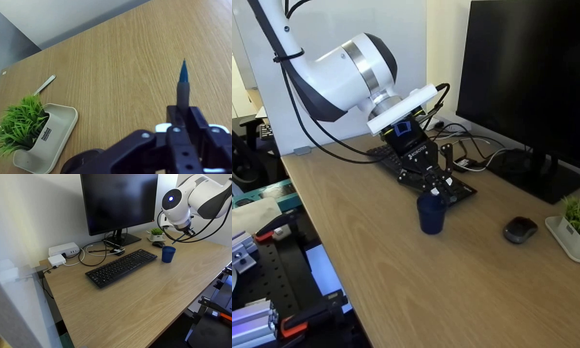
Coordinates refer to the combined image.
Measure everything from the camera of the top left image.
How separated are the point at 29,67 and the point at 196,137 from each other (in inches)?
24.35

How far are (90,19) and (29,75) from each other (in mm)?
308

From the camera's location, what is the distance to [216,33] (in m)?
0.392

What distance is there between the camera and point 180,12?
47.5cm

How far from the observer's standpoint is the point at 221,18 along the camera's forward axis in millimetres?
407

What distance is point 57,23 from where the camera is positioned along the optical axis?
0.817 metres

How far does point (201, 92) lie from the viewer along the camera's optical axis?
0.342 metres

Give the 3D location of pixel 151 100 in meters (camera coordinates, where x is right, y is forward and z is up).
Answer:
(0.062, 0.383, -0.024)

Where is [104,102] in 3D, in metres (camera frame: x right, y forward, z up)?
(-0.021, 0.435, -0.030)

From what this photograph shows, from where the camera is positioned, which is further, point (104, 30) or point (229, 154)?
point (104, 30)

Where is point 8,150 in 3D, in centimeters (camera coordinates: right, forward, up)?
(-17.5, 38.6, -10.6)

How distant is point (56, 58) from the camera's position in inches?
24.48

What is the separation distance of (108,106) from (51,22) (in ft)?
1.686

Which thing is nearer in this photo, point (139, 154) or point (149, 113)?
point (139, 154)

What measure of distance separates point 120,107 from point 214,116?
0.169 metres

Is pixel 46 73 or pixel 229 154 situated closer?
pixel 229 154

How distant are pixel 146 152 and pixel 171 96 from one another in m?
0.267

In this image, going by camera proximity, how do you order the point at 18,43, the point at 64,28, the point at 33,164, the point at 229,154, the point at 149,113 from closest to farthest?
1. the point at 229,154
2. the point at 149,113
3. the point at 33,164
4. the point at 64,28
5. the point at 18,43

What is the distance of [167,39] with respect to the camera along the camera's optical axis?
0.447 meters

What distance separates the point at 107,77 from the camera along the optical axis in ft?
1.539

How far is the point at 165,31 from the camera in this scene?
0.463 meters

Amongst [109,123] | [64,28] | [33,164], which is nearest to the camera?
[109,123]

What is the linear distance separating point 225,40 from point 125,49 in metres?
0.212
